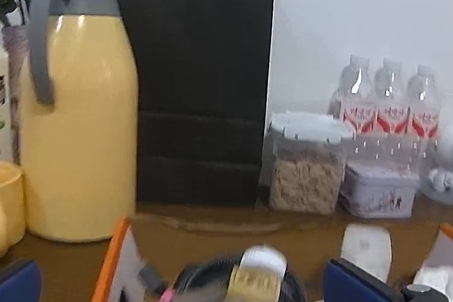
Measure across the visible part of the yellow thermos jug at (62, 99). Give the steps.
Physical size ≈ 12.9 cm
Opposite edges: (20, 98), (137, 101)
Size in the image = √((137 - 20)² + (101 - 98)²) = 117 px
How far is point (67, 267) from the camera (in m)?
0.43
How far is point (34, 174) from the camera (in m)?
0.47
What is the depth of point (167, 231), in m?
0.39
